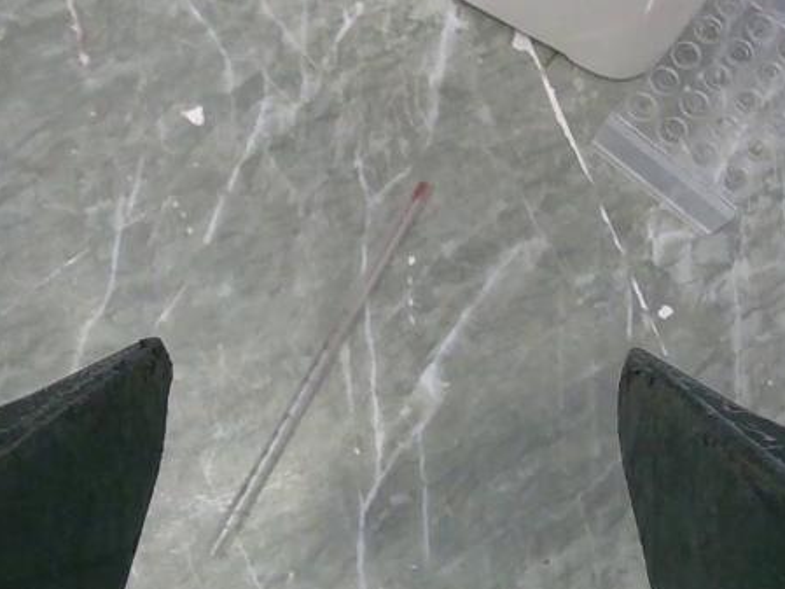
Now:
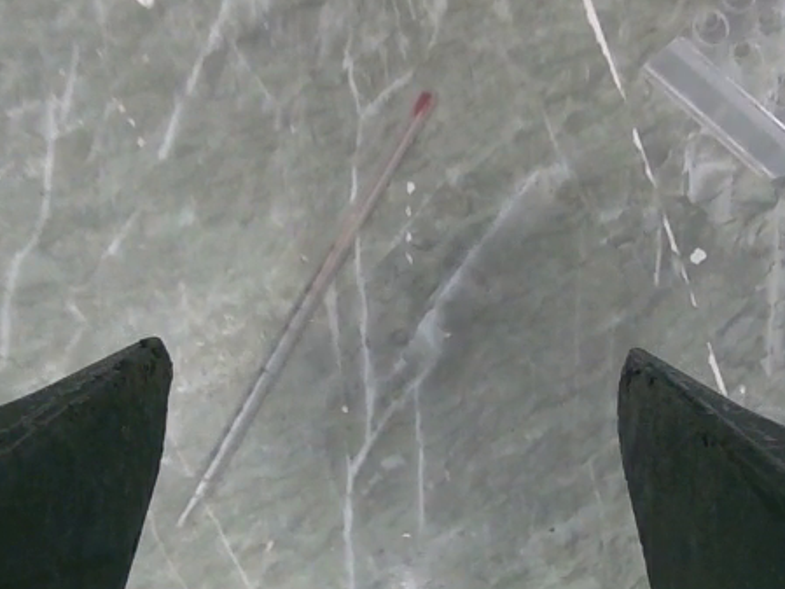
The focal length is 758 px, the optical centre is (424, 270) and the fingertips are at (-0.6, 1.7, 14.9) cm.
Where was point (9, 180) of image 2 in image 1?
[84, 263]
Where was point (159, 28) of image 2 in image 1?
[207, 141]
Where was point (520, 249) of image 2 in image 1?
[506, 309]
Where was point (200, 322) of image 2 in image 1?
[234, 377]
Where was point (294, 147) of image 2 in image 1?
[314, 231]
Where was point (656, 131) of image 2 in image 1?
[621, 208]
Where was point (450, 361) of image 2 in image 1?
[449, 408]
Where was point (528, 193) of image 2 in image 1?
[512, 262]
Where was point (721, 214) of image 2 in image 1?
[683, 275]
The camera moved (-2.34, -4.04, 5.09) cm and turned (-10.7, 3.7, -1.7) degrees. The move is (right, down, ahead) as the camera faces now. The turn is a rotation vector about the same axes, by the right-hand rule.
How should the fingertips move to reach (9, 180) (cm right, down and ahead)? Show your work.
Same point in image 1: (84, 263)
Lens distortion: small
Without the rotation = (84, 263) rotated by (10.7, -3.7, 1.7) degrees = (18, 105)
Parallax in y = 105 - 180 = -75 px
Pixels from centre = 105 - 270 = -165 px
Depth = (focal length · move down - pixels from centre · move ahead) / parallax = (758 · (-4.04) - (-165) · 5.09) / (-75) = (-3062.32 - (-839.85)) / (-75) = -2222.47 / (-75) = 29.6 cm
Right of the camera ≈ -16.4 cm
Down from the camera ≈ -3.5 cm
Offset = (right, down, depth) - fingertips = (-16.4, -3.5, 29.6) - (-0.6, 1.7, 14.9) = (-15.8, -5.2, 14.7) cm
Is that point where the fingertips would close? no
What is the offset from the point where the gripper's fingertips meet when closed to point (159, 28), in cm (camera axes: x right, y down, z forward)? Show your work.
Same point in image 1: (207, 141)
Lens distortion: small
Without the rotation = (207, 141) rotated by (10.7, -3.7, 1.7) degrees = (146, -24)
Parallax in y = -24 - 28 = -52 px
Pixels from centre = -24 - 270 = -294 px
Depth = (focal length · move down - pixels from centre · move ahead) / parallax = (758 · (-4.04) - (-294) · 5.09) / (-52) = (-3062.32 - (-1496.46)) / (-52) = -1565.86 / (-52) = 30.1 cm
Right of the camera = (x - centre x) · depth / focal length = (159 - 424) · 30.1 / 758 = -10.5 cm
Down from the camera = (y - centre y) · depth / focal length = (28 - 270) · 30.1 / 758 = -9.6 cm
Offset = (right, down, depth) - fingertips = (-10.5, -9.6, 30.1) - (-0.6, 1.7, 14.9) = (-9.9, -11.3, 15.2) cm
Is that point where the fingertips would close? no
